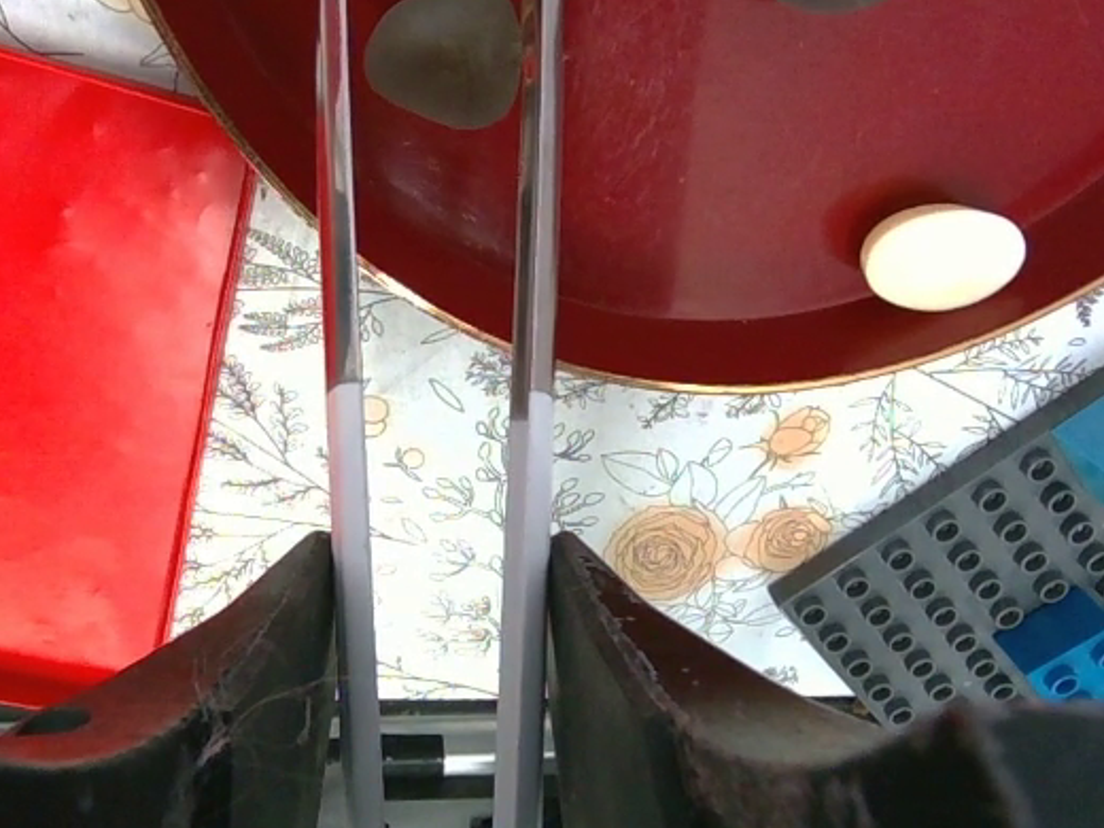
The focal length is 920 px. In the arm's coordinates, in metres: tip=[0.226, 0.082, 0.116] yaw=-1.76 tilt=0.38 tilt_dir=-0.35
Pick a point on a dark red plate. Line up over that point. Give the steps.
Dark red plate: at (1090, 71)
Going straight down, the gripper lands at: (418, 303)
Error right in the picture ≈ 0.169 m
Error up in the picture ≈ 0.059 m
Picture right, in the arm's axes = (cos(yaw), sin(yaw)) = (cos(-1.76), sin(-1.76)) = (-0.188, -0.982)
Picture up, in the arm's axes = (-sin(yaw), cos(yaw)) = (0.982, -0.188)
Move = error right × picture right + error up × picture up = 0.169 × (-0.188, -0.982) + 0.059 × (0.982, -0.188) = (0.026, -0.177) m
Goal = tip + move = (0.226, 0.082) + (0.026, -0.177) = (0.252, -0.095) m
Length of the move = √(0.026² + (-0.177)²) = 0.179 m
Lined up already (within 0.02 m)? 0.179 ≥ 0.02, so no
